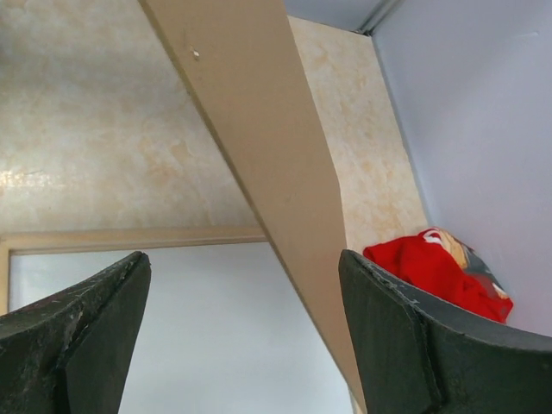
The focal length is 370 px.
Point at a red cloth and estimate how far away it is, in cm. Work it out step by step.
Location: (412, 258)
Edges: (388, 242), (507, 313)
Apparent span = √((507 - 388)² + (313 - 242)²) = 139 px
Real span ≈ 21.1 cm
Distance from the camera = focal length × real span / apparent span = 370 × 21.1 / 139 = 56.2 cm
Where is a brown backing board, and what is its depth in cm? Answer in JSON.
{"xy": [227, 38], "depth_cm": 15.5}
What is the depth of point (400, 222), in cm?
66.9
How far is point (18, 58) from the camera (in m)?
0.481
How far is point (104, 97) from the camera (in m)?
0.512
